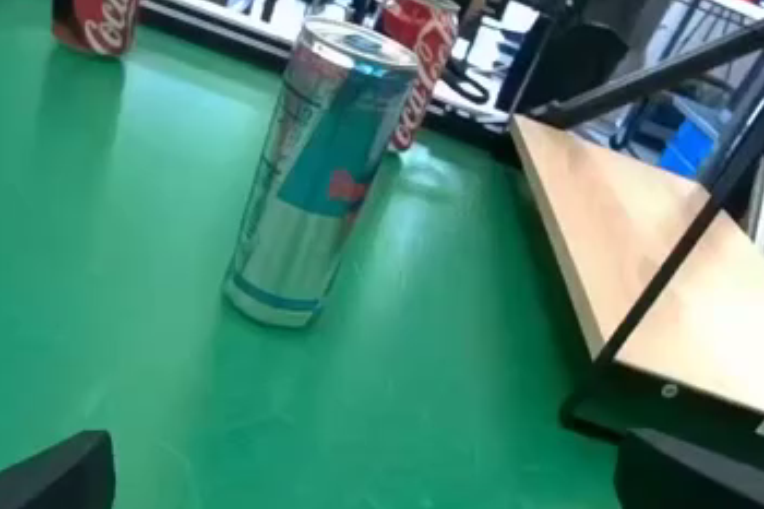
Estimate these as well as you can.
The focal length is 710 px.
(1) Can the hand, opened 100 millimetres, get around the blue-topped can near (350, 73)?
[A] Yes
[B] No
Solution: A
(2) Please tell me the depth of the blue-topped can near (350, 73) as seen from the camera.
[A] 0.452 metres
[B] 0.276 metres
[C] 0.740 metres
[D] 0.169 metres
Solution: B
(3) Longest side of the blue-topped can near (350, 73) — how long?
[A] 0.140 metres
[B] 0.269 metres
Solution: A
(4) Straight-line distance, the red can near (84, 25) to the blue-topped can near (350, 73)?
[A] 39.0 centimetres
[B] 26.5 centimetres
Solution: A
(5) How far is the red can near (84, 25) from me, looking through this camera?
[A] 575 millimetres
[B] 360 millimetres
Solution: A
